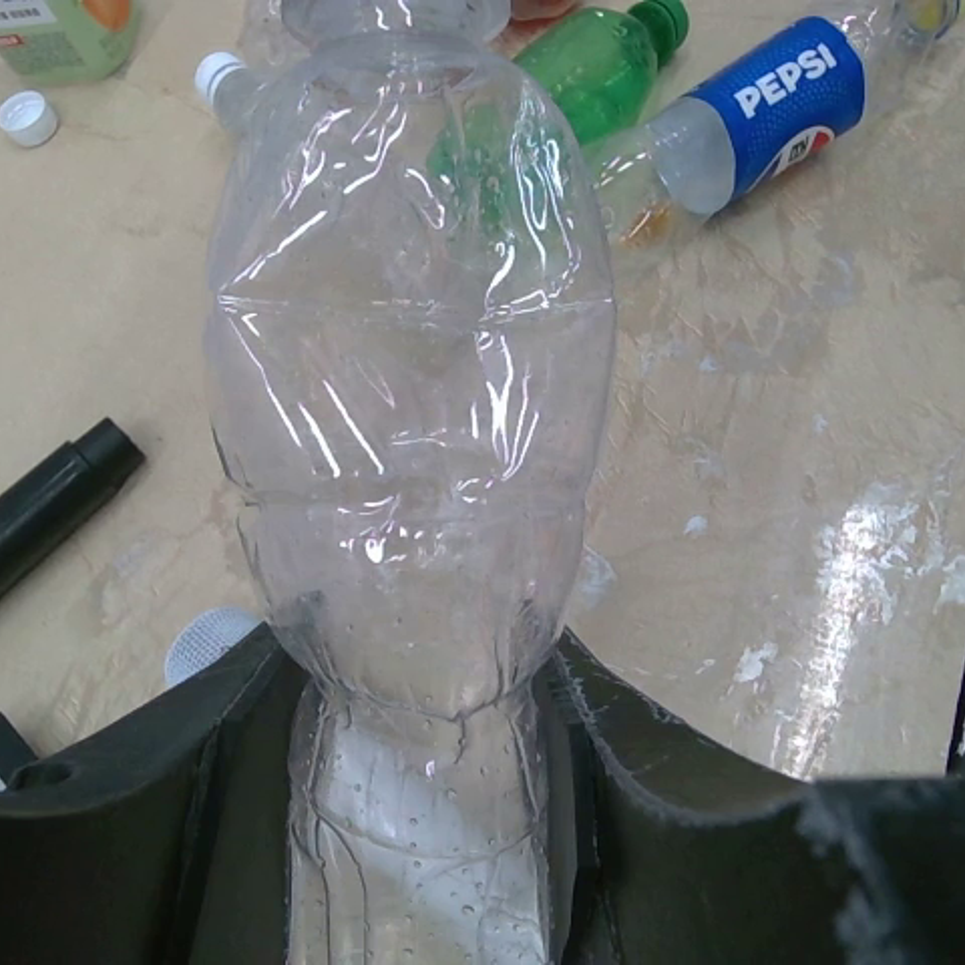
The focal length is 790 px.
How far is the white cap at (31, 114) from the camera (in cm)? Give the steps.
True size ≈ 3.0 cm
Edges: (10, 136), (45, 101)
Size in pixels = √((45 − 10)² + (136 − 101)²) = 49 px
Distance from the camera = focal length × true size ÷ size in pixels = 790 × 3.0 ÷ 49 = 48.4 cm
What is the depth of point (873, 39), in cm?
39.2
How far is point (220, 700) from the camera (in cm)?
9.6
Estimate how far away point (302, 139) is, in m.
0.099
